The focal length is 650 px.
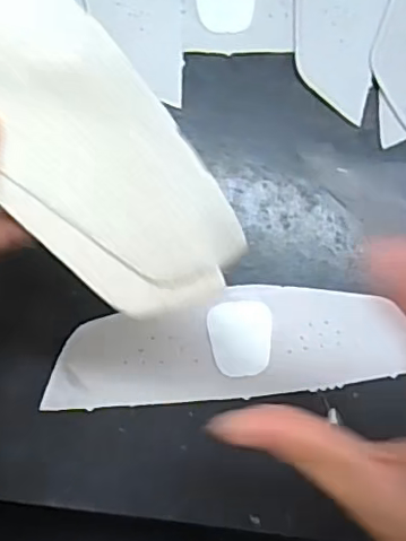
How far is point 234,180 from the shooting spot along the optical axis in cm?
35.0

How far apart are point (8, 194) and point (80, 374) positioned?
0.503ft

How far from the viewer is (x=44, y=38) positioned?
188 millimetres

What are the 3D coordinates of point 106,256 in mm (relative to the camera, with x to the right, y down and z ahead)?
(-31, -4, 208)

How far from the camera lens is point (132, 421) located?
33.0 cm

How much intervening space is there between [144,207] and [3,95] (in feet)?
0.18

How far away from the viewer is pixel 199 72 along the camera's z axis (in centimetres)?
35.1

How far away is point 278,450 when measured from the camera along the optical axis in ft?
0.70

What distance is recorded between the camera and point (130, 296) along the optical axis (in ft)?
0.71

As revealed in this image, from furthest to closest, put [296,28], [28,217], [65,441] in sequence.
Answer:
1. [296,28]
2. [65,441]
3. [28,217]

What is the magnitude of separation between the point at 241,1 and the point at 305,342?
0.19 m

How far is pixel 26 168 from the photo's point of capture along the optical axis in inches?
7.61

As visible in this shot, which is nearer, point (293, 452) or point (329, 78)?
point (293, 452)

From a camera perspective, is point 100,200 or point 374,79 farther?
point 374,79

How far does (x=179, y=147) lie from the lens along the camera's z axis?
208 mm

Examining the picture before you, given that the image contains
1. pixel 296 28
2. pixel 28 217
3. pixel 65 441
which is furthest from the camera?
pixel 296 28

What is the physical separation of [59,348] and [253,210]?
125mm

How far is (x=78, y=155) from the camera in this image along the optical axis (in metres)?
0.20

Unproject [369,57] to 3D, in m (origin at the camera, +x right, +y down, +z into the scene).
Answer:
(0.091, -0.118, 0.362)

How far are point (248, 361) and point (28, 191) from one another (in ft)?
0.58

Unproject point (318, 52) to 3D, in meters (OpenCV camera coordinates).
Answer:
(0.063, -0.119, 0.358)

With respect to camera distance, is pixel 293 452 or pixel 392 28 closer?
pixel 293 452

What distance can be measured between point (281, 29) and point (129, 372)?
0.662ft
